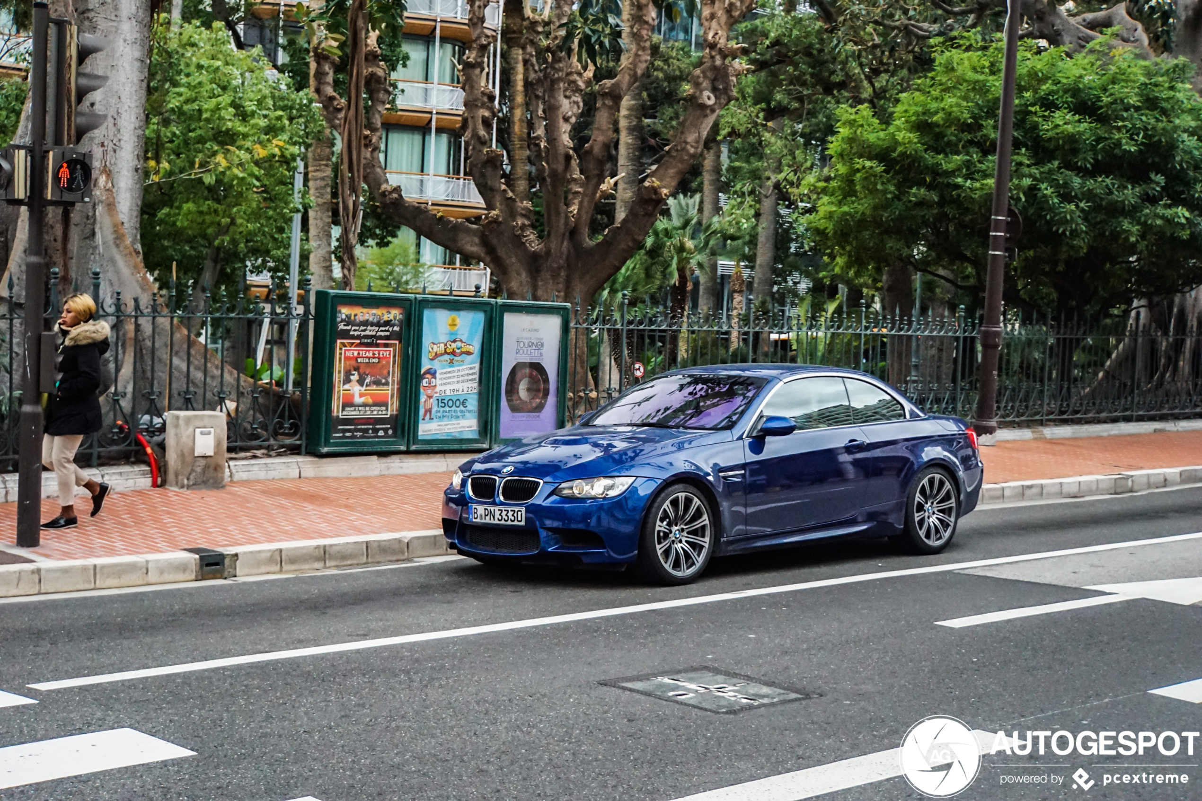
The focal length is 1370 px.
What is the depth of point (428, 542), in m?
10.508
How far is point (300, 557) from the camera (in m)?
9.711
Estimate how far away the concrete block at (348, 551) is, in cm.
1000.8
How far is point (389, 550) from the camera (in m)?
10.273
